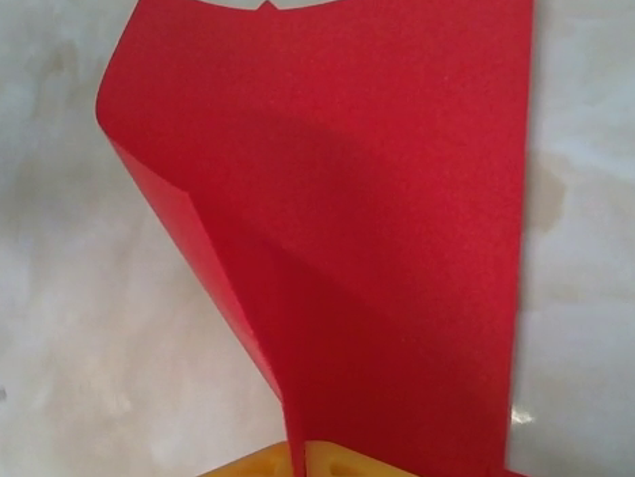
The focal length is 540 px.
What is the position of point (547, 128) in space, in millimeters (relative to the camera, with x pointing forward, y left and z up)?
(102, -43, 21)

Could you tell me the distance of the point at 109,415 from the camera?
12.1 centimetres

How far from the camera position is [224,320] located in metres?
0.117

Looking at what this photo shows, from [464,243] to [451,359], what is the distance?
2.1 centimetres

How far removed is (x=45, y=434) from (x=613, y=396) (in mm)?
124

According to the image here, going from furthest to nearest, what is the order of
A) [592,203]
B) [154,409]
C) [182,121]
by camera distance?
[182,121], [154,409], [592,203]

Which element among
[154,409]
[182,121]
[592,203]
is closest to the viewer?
[592,203]

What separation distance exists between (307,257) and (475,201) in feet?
0.114

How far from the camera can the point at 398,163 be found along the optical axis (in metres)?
0.110

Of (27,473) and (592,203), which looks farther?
(27,473)

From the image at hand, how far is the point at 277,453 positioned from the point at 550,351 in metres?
0.048

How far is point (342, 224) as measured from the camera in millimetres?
110

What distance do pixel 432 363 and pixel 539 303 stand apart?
2.1cm

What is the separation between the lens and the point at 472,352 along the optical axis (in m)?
0.092

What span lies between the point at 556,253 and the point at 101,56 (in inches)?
5.74

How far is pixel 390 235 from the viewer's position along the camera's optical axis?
10.5 centimetres

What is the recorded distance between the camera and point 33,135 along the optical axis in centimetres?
17.0

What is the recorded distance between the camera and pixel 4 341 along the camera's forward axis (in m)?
0.143

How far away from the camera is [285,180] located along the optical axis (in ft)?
0.393

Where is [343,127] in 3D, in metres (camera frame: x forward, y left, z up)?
(0.118, -0.006, 0.024)

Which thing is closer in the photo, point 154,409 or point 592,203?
point 592,203

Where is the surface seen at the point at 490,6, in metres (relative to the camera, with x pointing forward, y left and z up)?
(0.114, -0.036, 0.048)
